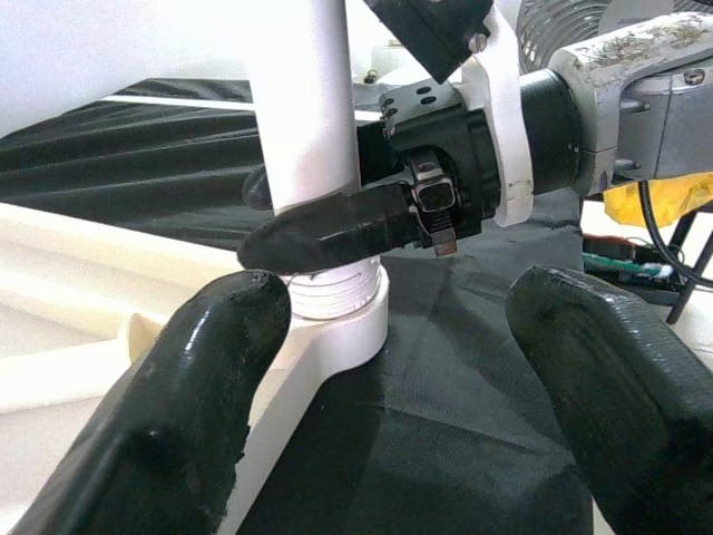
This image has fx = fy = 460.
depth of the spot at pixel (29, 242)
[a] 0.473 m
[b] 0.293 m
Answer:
b
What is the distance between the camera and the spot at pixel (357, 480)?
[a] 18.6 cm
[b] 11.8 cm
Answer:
a
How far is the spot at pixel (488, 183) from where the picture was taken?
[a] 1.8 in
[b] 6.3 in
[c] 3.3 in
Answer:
b
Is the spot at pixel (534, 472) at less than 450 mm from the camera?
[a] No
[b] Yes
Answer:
b
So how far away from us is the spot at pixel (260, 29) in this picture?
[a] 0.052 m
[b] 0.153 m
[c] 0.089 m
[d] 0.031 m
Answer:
b
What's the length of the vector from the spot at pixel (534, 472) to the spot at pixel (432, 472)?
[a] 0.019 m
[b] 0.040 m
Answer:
b
